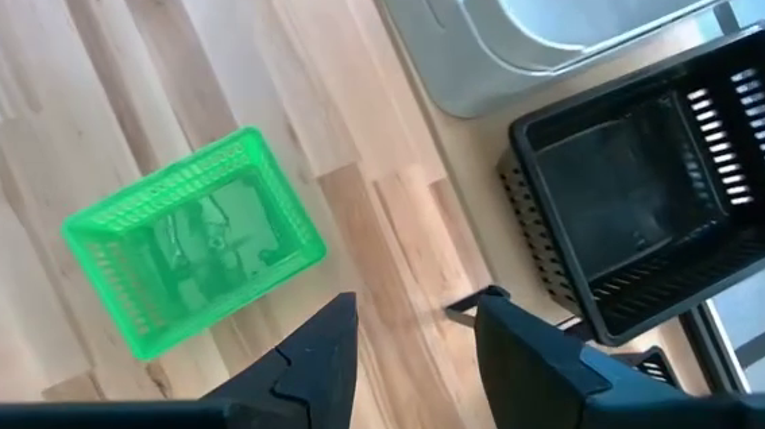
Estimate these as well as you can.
Of the two upright gridlines in a rule-of-thirds overlay, which one, left or right, is more distant from the bright green basket at (200, 238)? right
Rotating the image by a full turn, which half holds the bright green basket at (200, 238), left or right? left
